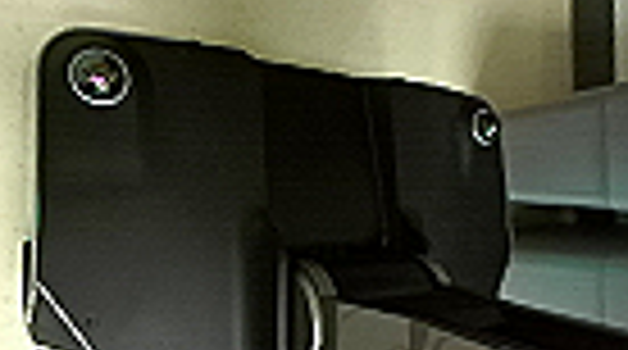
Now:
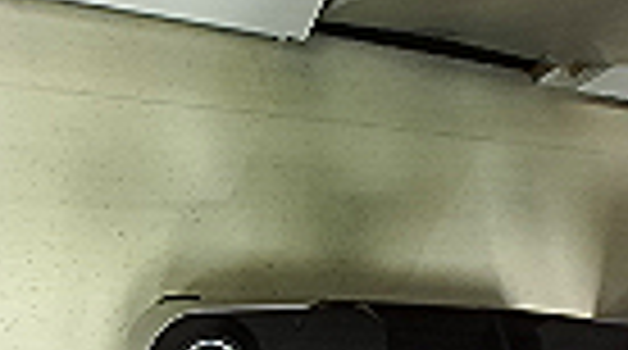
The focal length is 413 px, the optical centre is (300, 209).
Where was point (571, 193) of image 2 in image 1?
[465, 7]
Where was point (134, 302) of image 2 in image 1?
[31, 65]
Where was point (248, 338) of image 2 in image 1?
[135, 56]
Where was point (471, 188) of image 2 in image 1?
out of view
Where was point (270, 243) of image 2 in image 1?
[171, 20]
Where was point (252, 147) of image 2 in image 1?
out of view
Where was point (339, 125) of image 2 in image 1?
out of view
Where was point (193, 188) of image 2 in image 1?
out of view
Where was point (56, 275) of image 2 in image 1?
out of view
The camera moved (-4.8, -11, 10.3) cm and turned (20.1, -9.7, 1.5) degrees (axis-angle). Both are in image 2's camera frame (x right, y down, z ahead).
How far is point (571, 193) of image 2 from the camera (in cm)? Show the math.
Same point in image 1: (465, 7)
Lens distortion: small
Without the rotation = (465, 7) rotated by (-20.1, 9.7, -1.5) degrees = (527, 152)
Parallax in x = 527 - 571 = -44 px
Pixels from centre = 527 - 300 = 227 px
Depth = (focal length · move right - pixels from centre · move ahead) / parallax = (413 · (-4.8) - 227 · 10.3) / (-44) = (-1982.4 - 2338.1) / (-44) = -4320.5 / (-44) = 98.2 cm
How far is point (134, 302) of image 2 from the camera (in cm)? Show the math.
Same point in image 1: (31, 65)
Lens distortion: small
Without the rotation = (31, 65) rotated by (-20.1, 9.7, -1.5) degrees = (131, 226)
Parallax in y = 226 - 302 = -76 px
Pixels from centre = 226 - 209 = 17 px
Depth = (focal length · move down - pixels from centre · move ahead) / parallax = (413 · (-11) - 17 · 10.3) / (-76) = (-4543 - 175.1) / (-76) = -4718.1 / (-76) = 62.1 cm
